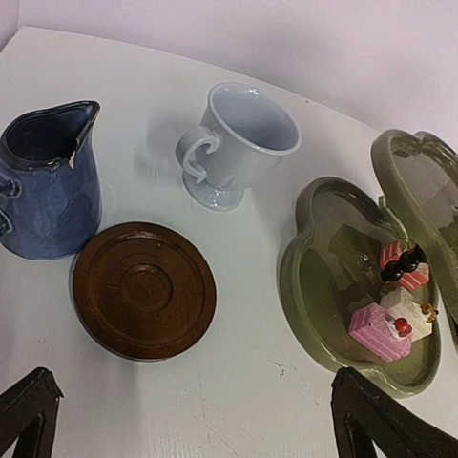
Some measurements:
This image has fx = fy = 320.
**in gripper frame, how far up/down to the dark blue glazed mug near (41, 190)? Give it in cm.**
Shift 2.9 cm up.

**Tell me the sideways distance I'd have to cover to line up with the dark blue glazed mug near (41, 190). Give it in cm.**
9.4 cm left or so.

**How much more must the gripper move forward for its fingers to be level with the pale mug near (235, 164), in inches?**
Estimated 7.4 in.

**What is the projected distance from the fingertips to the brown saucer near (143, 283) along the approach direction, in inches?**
The brown saucer near (143, 283) is 5.3 in ahead.

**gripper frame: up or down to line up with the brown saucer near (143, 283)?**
You'd move down.

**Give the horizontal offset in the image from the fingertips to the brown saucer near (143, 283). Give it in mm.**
40 mm left.

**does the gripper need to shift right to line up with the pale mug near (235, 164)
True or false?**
true

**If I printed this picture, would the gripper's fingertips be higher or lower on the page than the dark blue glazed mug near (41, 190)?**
The gripper's fingertips are lower in the picture.

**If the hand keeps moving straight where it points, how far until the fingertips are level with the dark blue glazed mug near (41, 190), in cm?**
Roughly 11.0 cm.

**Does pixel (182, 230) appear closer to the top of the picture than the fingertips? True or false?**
True.

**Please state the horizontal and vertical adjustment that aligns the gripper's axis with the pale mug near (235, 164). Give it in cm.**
It's 3.0 cm right and 2.1 cm up in the gripper's frame.

